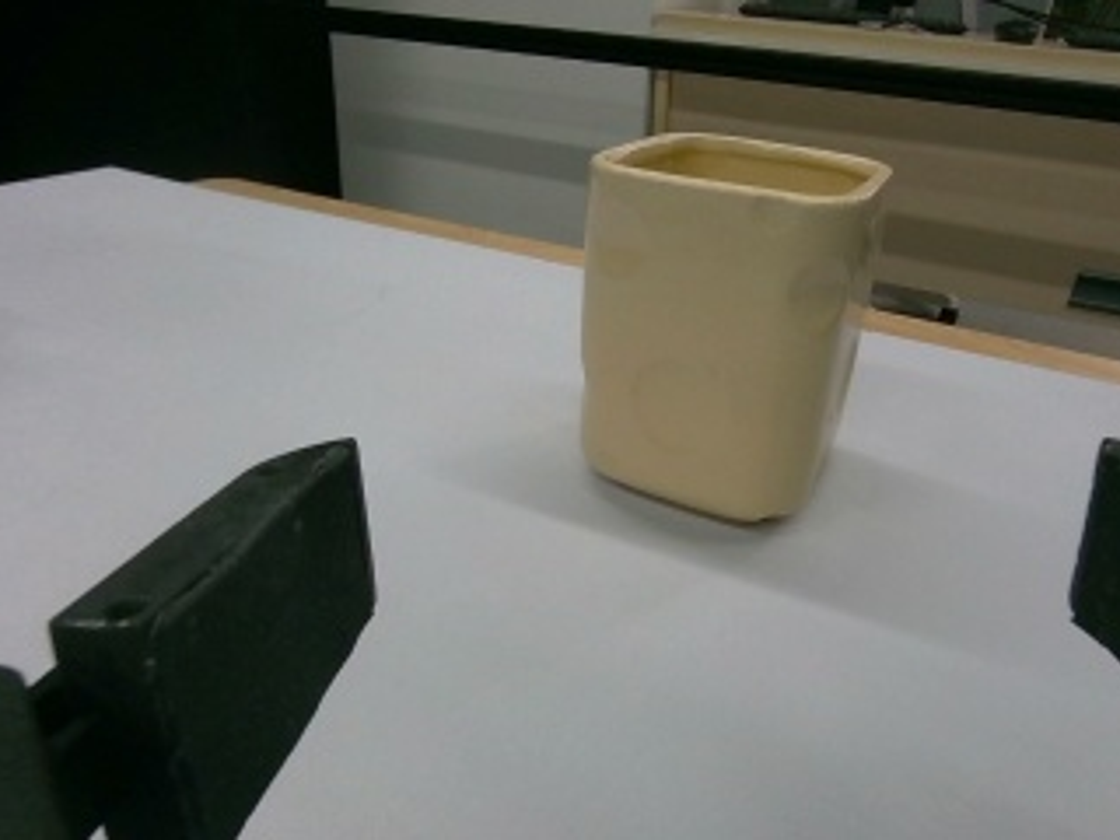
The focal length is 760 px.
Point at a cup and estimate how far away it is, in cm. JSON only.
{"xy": [729, 218], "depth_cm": 20.2}
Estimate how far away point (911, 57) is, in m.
1.050
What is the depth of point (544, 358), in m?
0.357
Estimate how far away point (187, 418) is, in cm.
28.9
